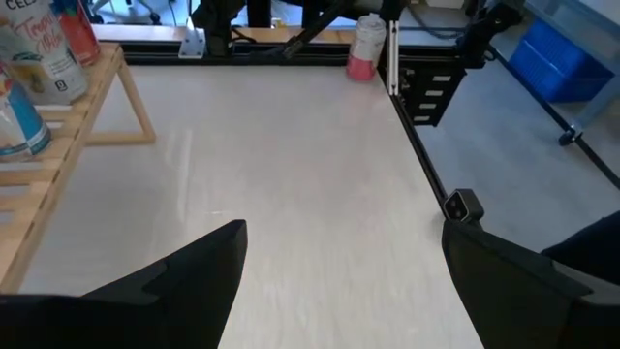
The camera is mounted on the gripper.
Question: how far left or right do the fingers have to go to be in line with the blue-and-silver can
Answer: left by 0.255 m

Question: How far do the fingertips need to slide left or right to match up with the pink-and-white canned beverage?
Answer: left by 0.260 m

